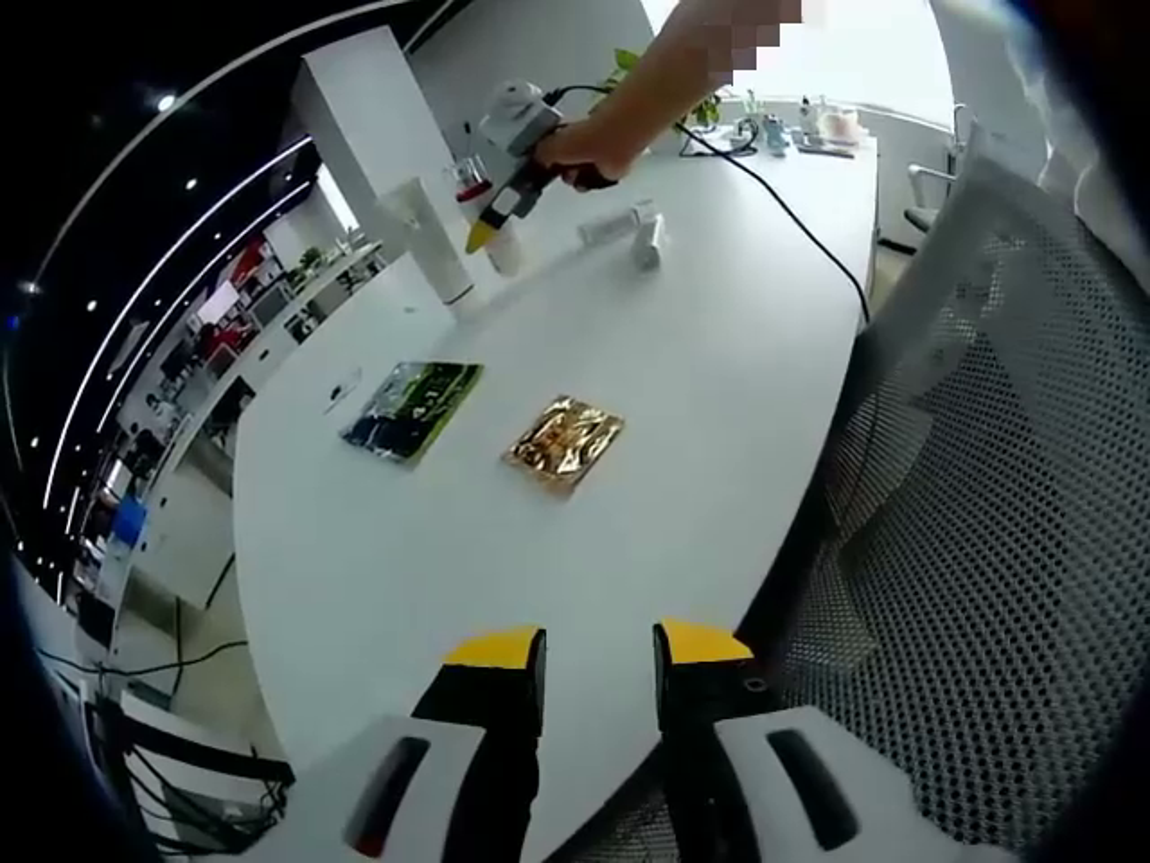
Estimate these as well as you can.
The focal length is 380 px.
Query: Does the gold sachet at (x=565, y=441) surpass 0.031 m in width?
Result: yes
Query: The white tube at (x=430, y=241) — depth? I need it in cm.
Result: 33.3 cm
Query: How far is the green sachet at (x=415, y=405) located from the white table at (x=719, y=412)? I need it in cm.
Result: 26.8 cm
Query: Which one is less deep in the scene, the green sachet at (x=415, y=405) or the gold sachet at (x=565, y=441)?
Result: the gold sachet
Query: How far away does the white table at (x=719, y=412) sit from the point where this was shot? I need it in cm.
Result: 22.1 cm
